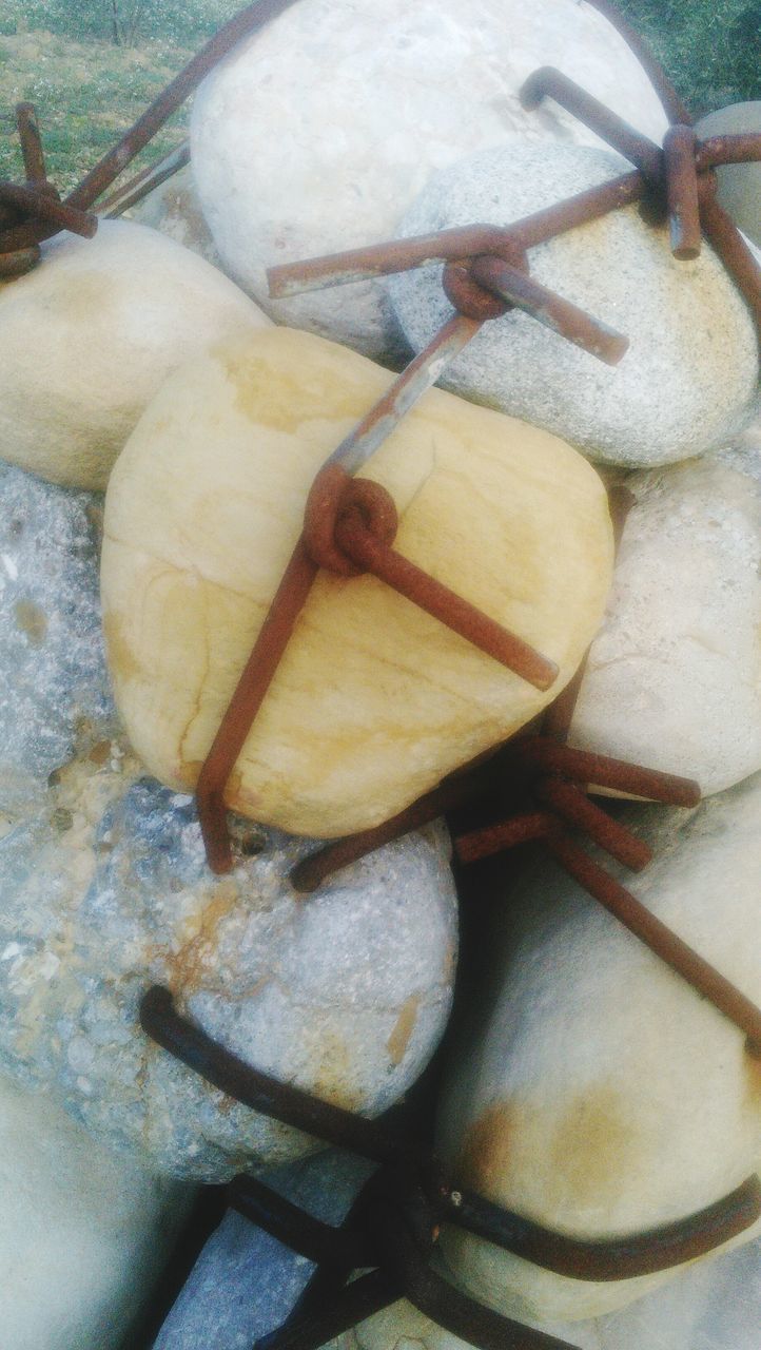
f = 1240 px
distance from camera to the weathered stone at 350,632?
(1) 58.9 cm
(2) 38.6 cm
2
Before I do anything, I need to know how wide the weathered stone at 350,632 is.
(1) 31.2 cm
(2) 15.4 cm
2
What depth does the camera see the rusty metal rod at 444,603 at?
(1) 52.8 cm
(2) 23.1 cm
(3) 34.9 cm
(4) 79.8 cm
3
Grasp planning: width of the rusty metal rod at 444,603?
0.8 cm.
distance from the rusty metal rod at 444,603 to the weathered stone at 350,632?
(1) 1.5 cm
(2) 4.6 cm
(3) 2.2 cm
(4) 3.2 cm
2
